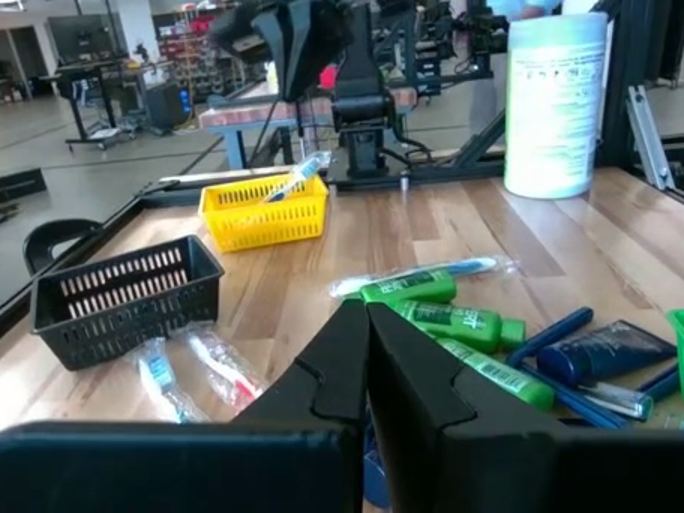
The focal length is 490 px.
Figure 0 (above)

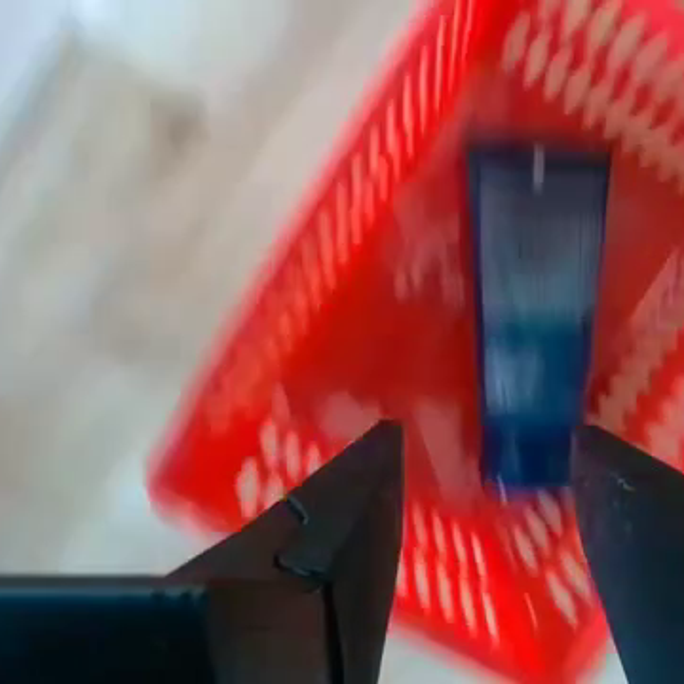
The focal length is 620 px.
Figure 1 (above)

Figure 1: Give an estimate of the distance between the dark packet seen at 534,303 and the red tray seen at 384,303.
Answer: 1.8 inches.
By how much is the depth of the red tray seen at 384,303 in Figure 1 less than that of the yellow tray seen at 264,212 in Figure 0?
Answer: 15.4 inches.
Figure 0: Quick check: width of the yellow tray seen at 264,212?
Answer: 5.7 inches.
